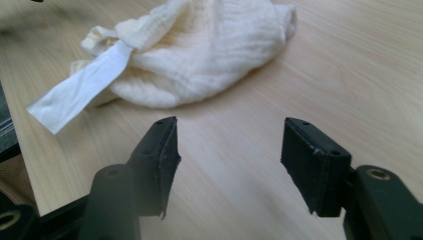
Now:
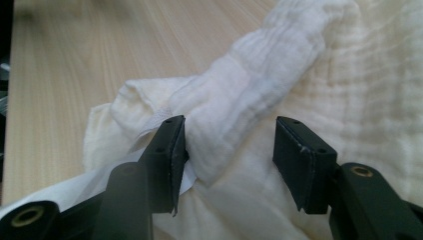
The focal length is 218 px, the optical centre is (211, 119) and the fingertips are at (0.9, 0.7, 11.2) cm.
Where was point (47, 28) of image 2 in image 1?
[22, 37]
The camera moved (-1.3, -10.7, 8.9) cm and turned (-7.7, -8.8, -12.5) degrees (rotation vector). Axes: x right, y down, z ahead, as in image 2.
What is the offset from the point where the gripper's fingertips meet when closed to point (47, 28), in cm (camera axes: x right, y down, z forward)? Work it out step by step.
Match in image 1: (22, 37)
Lens distortion: small
Corrected for the turn = (22, 37) rotated by (7.7, 8.8, 12.5) degrees = (87, -22)
Parallax in y = -22 - 28 = -50 px
Pixels from centre = -22 - 119 = -141 px
Depth = (focal length · move down - pixels from centre · move ahead) / parallax = (218 · (-10.7) - (-141) · 8.9) / (-50) = (-2332.6 - (-1254.9)) / (-50) = -1077.7 / (-50) = 21.6 cm
Right of the camera ≈ -16.4 cm
Down from the camera ≈ -9.1 cm
Offset = (right, down, depth) - fingertips = (-16.4, -9.1, 21.6) - (0.9, 0.7, 11.2) = (-17.3, -9.8, 10.4) cm
Would closing now pinch that exact spot? no
